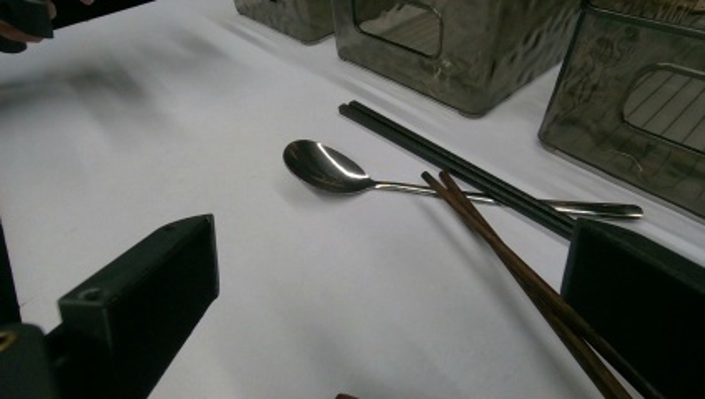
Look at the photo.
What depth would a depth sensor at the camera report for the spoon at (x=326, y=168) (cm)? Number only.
20.5
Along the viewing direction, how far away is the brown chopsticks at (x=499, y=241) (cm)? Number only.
17.1
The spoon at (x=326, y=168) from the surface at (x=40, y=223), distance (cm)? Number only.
17.6
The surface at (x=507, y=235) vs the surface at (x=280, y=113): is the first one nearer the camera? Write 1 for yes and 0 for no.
1
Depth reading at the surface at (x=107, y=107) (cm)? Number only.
30.6
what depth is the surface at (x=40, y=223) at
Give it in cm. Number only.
21.5
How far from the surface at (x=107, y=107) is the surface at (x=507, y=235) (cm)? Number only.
32.7
